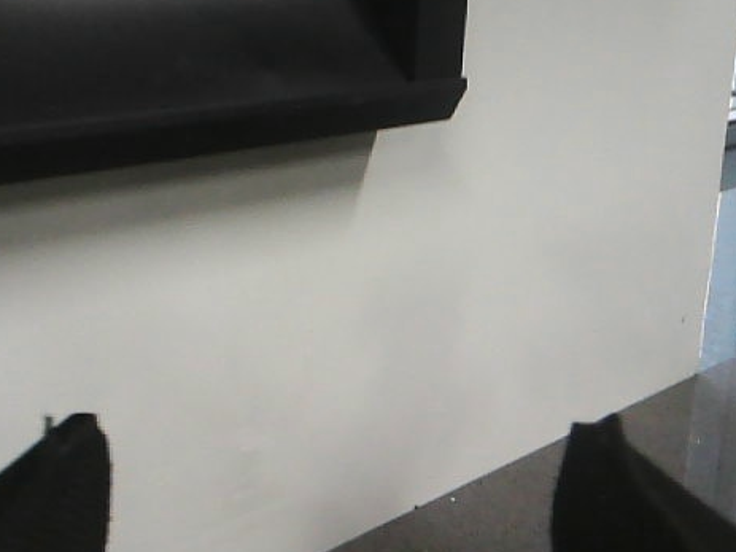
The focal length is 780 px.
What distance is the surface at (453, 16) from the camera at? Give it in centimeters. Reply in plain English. The z-distance from the camera to the surface at (453, 16) is 40.1 cm.
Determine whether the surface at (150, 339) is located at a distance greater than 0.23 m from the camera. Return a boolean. true
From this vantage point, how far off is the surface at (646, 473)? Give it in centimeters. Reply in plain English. Looking through the camera, the surface at (646, 473) is about 10.0 cm away.
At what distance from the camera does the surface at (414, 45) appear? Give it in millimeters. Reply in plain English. The camera is separated from the surface at (414, 45) by 394 mm.
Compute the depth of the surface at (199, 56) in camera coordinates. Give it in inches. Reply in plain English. The distance between the lens and the surface at (199, 56) is 13.7 in.
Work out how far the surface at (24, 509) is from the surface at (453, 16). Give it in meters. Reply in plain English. The surface at (24, 509) and the surface at (453, 16) sit about 0.364 m from each other.
